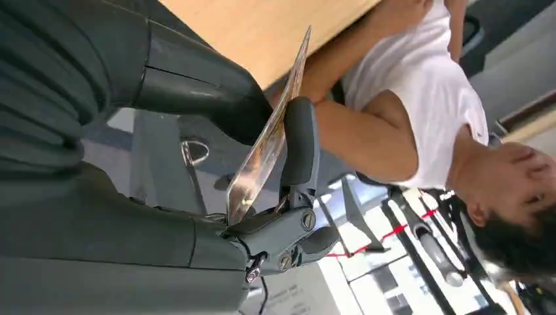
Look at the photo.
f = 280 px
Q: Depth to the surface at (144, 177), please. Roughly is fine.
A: It's 49 in away.
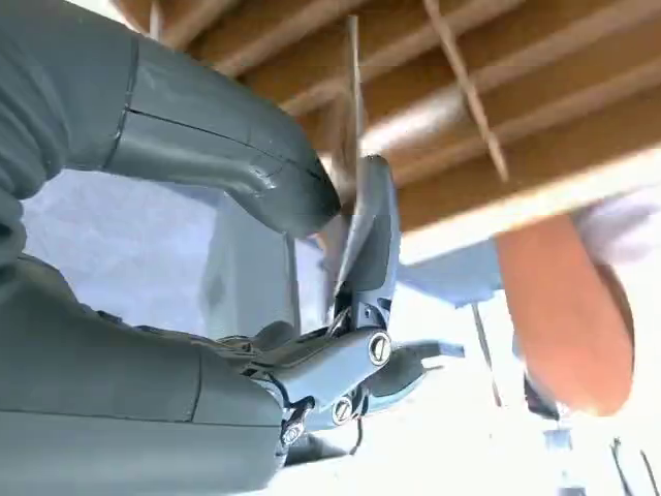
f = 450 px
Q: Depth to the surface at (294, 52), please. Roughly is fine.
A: It's 8 in away.
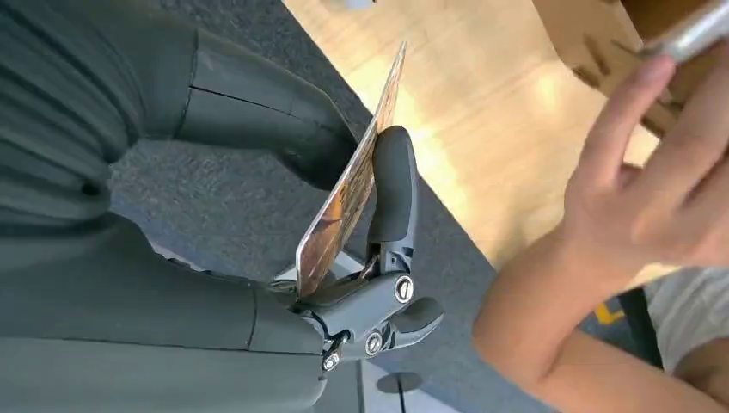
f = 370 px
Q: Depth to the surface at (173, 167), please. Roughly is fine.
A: It's 45 in away.
